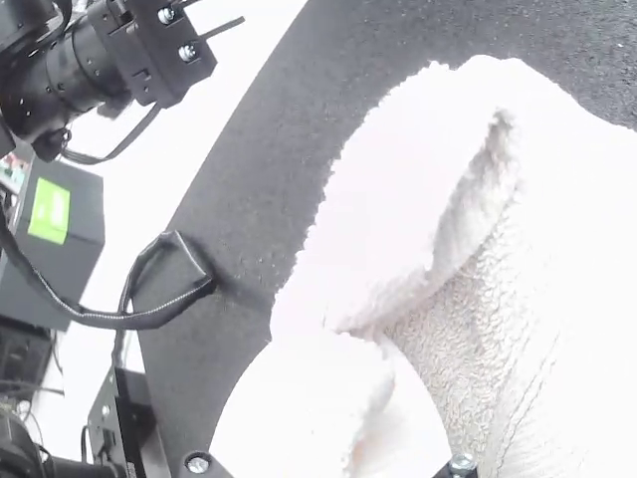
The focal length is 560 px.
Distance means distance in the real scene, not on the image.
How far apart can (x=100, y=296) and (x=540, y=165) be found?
0.677 metres

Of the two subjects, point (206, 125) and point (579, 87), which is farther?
point (206, 125)

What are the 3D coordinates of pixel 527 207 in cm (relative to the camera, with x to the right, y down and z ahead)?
(7.3, -1.5, 18.8)

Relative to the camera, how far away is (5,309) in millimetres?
765

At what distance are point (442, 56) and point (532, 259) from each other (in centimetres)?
16.5

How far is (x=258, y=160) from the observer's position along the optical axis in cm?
42.9

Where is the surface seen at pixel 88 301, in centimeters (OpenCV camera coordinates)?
(-36.5, 7.9, 77.1)

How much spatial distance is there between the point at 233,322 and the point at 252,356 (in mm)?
40

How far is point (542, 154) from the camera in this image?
0.185m

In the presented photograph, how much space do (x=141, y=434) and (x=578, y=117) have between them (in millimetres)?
421

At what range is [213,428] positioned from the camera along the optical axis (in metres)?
0.372

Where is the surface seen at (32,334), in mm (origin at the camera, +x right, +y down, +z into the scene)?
(-541, 156, 867)

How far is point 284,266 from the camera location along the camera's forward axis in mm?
360

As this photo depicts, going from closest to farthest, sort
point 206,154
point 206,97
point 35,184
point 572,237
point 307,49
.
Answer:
point 572,237, point 307,49, point 206,154, point 206,97, point 35,184

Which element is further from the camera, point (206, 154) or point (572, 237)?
point (206, 154)

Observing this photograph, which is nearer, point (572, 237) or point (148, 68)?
point (572, 237)

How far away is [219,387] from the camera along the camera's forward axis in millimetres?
380

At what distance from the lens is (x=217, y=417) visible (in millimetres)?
372

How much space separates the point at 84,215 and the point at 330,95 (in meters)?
0.574

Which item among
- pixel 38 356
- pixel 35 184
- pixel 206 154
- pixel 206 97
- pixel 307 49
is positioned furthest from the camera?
pixel 38 356

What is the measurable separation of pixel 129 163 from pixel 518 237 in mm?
689

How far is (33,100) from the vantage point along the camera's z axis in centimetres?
27.2

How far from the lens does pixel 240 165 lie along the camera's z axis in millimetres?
450
